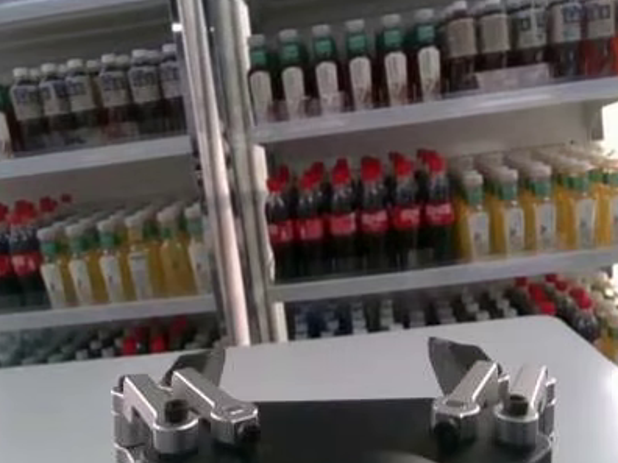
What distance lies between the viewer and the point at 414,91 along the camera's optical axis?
44.87 inches

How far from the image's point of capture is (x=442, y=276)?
1.119 metres

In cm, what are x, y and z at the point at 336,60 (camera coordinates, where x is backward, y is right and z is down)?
(-114.5, 6.1, -37.7)

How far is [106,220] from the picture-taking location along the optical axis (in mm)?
1217

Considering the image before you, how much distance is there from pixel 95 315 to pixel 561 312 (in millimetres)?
1062

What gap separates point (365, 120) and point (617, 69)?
0.535m

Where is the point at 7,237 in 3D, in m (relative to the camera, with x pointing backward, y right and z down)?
(-1.231, -0.716, 0.015)

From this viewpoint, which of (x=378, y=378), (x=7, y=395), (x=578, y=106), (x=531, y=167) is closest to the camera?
(x=378, y=378)

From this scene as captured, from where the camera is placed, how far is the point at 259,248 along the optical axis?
1159 millimetres

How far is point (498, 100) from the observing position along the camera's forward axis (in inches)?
42.09

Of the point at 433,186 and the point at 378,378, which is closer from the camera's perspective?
the point at 378,378

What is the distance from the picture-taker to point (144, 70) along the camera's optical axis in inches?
46.05

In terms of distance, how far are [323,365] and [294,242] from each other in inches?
23.72

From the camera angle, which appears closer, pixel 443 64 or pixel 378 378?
pixel 378 378

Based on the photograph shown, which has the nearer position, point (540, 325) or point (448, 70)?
point (540, 325)

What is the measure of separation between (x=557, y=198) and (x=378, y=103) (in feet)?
1.440

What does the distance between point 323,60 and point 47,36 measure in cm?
76.7

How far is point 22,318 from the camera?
1216 mm

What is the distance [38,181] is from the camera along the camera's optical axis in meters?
1.508

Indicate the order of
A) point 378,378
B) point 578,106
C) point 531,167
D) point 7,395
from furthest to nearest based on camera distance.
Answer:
point 578,106 > point 531,167 > point 7,395 > point 378,378

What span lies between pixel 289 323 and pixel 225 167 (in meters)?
0.484

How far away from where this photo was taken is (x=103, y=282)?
4.011 feet

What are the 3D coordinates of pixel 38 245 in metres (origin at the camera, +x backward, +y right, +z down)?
(-1.230, -0.642, 0.033)
